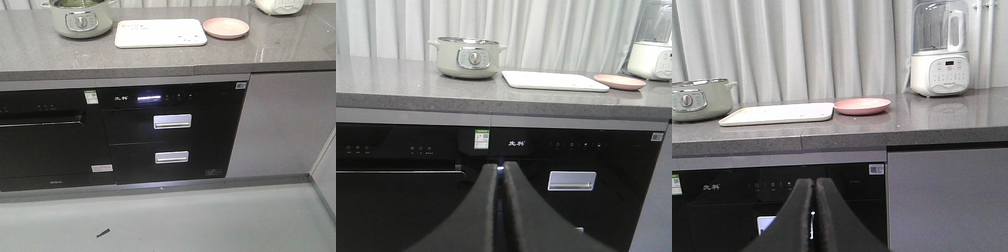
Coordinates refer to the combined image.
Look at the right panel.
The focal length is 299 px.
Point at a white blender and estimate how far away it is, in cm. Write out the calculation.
Position in the image: (939, 50)
Edge pixels: (912, 47), (967, 47)
Apparent size = 967 - 912 = 55 px
Actual size ≈ 21.7 cm
Distance = focal length × actual size / apparent size = 299 × 21.7 / 55 = 118.0 cm
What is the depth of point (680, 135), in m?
0.929
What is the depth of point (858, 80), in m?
1.395
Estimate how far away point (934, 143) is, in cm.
80.0
